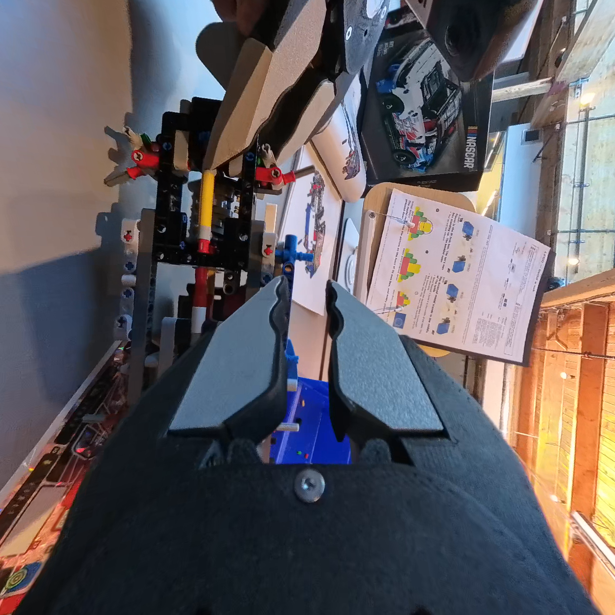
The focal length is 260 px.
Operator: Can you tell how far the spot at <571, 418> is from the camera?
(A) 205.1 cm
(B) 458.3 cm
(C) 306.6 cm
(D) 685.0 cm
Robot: (B) 458.3 cm
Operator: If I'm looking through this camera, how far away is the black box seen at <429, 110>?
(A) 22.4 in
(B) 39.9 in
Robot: (A) 22.4 in
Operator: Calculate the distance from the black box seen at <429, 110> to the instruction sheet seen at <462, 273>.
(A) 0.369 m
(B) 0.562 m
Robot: (A) 0.369 m
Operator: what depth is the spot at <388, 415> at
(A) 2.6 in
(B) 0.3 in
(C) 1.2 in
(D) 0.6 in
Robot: (A) 2.6 in
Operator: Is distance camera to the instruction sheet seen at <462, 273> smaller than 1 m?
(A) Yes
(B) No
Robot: (A) Yes
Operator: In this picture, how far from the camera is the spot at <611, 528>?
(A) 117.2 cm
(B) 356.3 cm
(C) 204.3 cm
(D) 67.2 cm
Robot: (B) 356.3 cm
